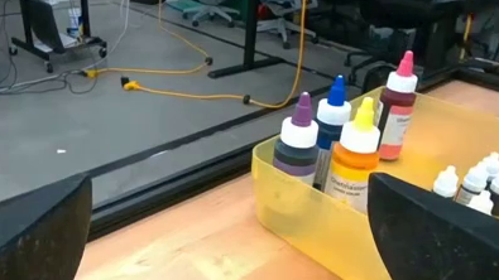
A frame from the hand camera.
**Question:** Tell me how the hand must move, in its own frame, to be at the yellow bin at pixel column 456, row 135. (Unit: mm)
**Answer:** 273 millimeters to the right, then 107 millimeters down, then 313 millimeters forward

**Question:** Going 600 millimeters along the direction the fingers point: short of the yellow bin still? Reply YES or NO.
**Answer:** NO

